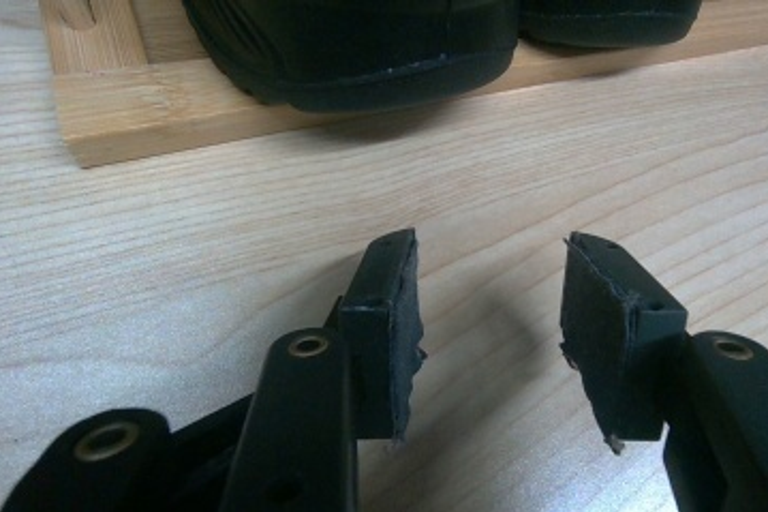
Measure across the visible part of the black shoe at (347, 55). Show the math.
Physical span ≈ 7.2 cm
Edges: (210, 55), (510, 55)
Span in pixels = 510 - 210 = 300 px
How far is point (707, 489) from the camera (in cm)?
6.1
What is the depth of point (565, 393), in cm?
11.0
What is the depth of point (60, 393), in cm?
8.7
